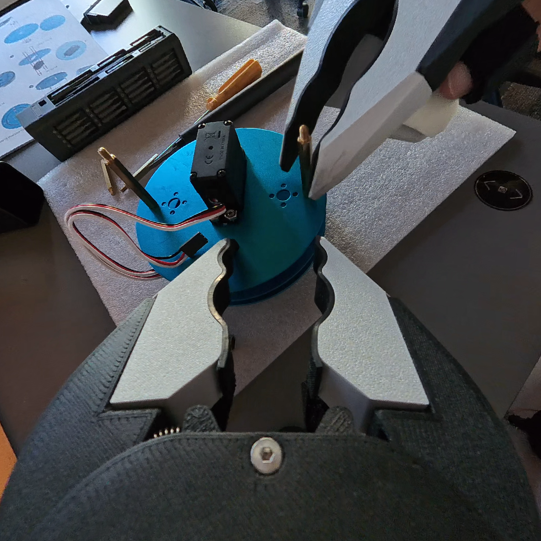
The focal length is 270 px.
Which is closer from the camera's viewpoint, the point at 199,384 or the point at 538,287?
the point at 199,384

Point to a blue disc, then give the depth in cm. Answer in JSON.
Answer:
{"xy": [266, 249], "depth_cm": 15.2}

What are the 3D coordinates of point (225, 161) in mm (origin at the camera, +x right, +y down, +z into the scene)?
(-22, -56, 139)

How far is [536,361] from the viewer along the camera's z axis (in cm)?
14.6

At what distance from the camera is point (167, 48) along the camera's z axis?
0.890 ft

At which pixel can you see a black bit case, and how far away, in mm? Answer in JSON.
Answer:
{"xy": [108, 91], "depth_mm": 265}

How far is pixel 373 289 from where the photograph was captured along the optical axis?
96mm

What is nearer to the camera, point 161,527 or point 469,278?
point 161,527

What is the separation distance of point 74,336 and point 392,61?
9.65 inches

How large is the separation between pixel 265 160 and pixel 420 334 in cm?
14.1

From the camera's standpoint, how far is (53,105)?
0.252 meters

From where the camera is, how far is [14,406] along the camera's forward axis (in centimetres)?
18.8

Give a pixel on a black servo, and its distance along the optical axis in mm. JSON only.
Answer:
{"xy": [221, 165], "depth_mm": 138}

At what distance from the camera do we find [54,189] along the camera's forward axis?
0.858 feet

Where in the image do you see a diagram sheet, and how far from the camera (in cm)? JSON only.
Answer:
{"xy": [2, 56], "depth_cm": 36.8}

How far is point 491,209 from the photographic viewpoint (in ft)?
0.599

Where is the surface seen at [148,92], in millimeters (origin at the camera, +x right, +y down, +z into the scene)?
(-127, -188, 286)

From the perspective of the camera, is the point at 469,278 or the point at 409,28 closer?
the point at 409,28

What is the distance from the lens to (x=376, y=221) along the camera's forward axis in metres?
0.190

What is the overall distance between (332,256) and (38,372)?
0.711 ft

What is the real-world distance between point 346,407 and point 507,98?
5.127ft
